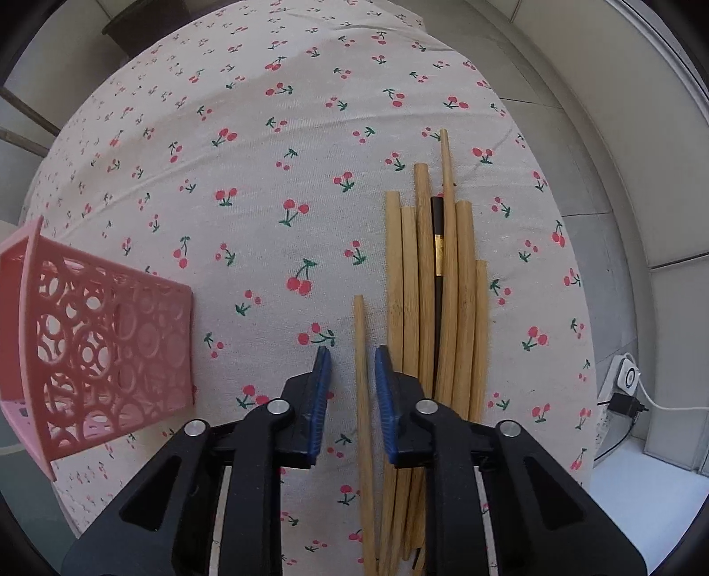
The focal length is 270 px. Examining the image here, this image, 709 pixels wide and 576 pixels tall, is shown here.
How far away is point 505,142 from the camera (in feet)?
0.443

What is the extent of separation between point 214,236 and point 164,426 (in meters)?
0.119

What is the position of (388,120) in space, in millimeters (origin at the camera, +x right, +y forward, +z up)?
(20, 137, 98)

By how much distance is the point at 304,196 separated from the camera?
0.435 ft

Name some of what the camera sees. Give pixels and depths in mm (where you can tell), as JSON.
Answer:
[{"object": "pink perforated basket", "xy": [98, 355]}, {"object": "cherry-print tablecloth", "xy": [266, 177], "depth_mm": 134}]

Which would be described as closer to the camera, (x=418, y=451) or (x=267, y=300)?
(x=418, y=451)

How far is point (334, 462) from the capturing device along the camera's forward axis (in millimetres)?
117

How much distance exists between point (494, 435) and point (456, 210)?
10.4cm

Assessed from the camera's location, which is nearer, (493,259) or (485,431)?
(485,431)

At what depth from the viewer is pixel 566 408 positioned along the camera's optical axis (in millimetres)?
115

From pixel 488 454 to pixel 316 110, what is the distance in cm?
18.3

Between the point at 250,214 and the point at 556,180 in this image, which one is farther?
the point at 556,180

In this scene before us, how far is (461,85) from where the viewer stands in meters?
0.142

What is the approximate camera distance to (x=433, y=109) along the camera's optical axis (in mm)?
138

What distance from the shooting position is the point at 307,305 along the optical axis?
0.127m

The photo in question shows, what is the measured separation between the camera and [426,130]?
0.446 feet

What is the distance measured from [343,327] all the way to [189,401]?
9.3cm

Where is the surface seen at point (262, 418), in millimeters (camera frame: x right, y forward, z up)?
(-27, 71, -38)
